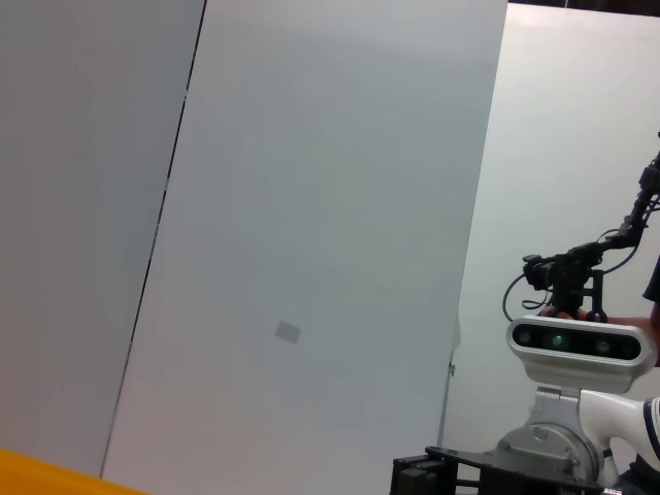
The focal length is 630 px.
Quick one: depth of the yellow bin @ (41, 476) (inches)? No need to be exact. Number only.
21
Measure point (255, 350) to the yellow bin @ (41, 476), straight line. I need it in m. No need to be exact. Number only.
0.31
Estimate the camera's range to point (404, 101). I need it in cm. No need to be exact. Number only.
81
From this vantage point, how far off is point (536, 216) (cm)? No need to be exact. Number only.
285
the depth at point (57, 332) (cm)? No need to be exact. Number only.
65
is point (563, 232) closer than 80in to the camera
no
